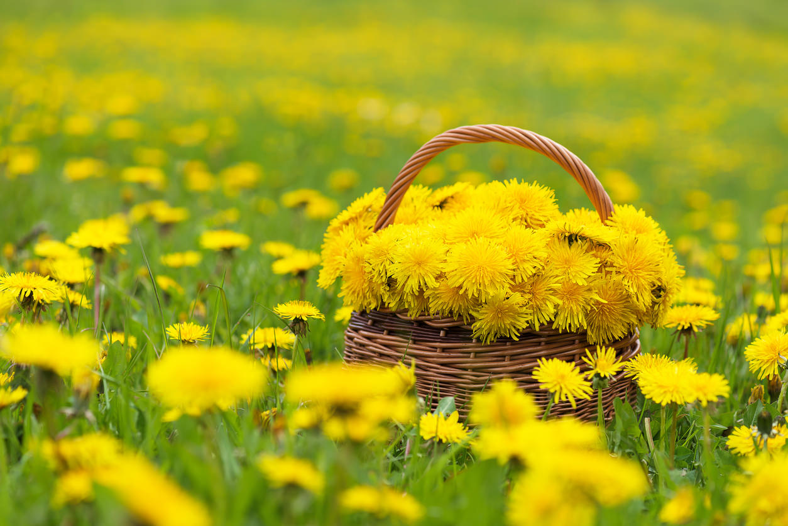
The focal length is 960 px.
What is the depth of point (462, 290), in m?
0.608
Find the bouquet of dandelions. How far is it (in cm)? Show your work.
Location: (504, 262)
Endpoints: (325, 246), (681, 274)
Size in pixels = √((681 − 325)² + (274 − 246)²) = 357 px
Real size ≈ 23.6 cm
Distance from the camera = focal length × real size ÷ size in pixels = 960 × 23.6 ÷ 357 = 63.5 cm
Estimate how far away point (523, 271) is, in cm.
61.8
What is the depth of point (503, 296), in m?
0.604
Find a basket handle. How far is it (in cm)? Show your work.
Location: (489, 138)
Endpoints: (403, 166), (590, 169)
Size in pixels = √((590 − 403)² + (169 − 166)²) = 187 px
Real size ≈ 13.2 cm
Distance from the camera = focal length × real size ÷ size in pixels = 960 × 13.2 ÷ 187 = 67.8 cm
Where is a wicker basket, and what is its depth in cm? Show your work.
Location: (455, 337)
Endpoints: (465, 413), (491, 124)
Size in pixels = √((491 − 465)² + (413 − 124)²) = 290 px
Real size ≈ 19.5 cm
Distance from the camera = focal length × real size ÷ size in pixels = 960 × 19.5 ÷ 290 = 64.6 cm
